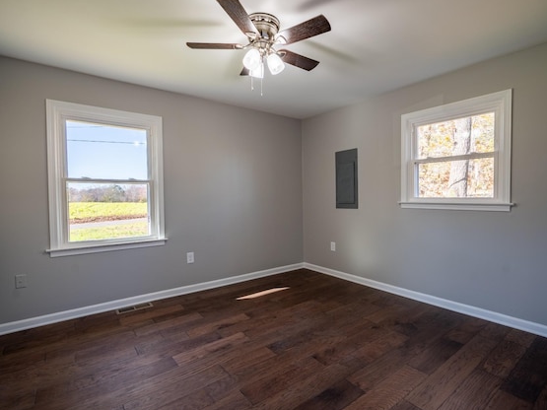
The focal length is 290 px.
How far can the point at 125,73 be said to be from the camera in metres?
2.87

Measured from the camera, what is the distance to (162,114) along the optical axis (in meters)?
3.35

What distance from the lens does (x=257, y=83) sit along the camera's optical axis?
10.3ft

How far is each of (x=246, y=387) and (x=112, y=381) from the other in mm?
881

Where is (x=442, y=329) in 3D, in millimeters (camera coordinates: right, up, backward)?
(1479, -1093, -2465)

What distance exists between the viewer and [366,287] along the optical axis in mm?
3623

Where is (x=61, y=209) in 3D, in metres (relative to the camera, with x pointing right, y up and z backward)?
(-2.01, -0.04, -2.81)

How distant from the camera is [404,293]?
10.7 ft

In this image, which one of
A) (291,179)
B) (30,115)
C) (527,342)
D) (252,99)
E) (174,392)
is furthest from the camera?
(291,179)

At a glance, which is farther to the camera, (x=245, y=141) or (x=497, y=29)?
(x=245, y=141)

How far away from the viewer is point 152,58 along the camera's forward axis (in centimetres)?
257

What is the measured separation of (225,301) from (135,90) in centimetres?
251

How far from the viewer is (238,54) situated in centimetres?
247

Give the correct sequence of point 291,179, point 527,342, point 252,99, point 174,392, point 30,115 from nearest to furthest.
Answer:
1. point 174,392
2. point 527,342
3. point 30,115
4. point 252,99
5. point 291,179

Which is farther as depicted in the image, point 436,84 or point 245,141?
point 245,141

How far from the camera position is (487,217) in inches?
103

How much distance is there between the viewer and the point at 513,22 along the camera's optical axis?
197 centimetres

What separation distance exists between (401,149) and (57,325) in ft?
12.9

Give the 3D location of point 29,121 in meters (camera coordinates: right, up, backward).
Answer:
(-2.18, 0.74, -2.66)

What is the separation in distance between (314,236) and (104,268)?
2804 mm

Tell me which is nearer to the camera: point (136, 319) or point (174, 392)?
point (174, 392)

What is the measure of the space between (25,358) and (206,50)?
108 inches

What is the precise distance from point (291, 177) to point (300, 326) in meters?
2.45
